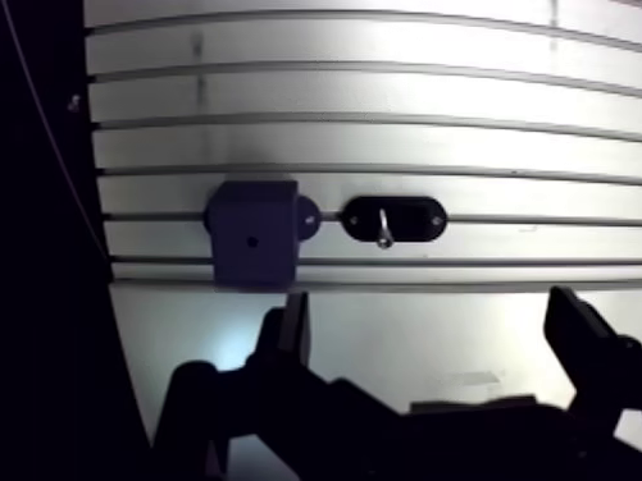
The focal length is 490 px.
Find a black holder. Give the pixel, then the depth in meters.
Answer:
(424, 218), 0.474 meters

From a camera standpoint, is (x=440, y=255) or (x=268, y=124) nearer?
(x=268, y=124)

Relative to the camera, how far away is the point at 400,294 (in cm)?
51.2

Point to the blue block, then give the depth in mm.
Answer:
(254, 250), 434 mm

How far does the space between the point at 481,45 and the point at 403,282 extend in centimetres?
25.8

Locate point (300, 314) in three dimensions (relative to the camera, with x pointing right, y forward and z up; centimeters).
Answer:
(-0.6, 15.0, -2.3)

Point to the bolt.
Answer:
(386,230)

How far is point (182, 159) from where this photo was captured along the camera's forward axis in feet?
1.557

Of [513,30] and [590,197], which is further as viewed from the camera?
[590,197]

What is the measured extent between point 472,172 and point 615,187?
0.566ft

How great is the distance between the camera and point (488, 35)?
1.377 feet

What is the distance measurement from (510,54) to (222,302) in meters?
0.391

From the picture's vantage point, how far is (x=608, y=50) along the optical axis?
1.363 ft

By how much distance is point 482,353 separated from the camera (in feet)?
1.765

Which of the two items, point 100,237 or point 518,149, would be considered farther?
point 100,237

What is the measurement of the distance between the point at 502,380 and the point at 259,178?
370 mm

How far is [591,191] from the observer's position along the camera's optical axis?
474mm

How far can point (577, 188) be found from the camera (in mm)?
473

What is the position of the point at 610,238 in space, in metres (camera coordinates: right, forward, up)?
(0.330, 0.493, 0.003)

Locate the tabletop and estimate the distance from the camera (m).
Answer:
(444, 127), 0.456 m

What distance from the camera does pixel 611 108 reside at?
43.7cm
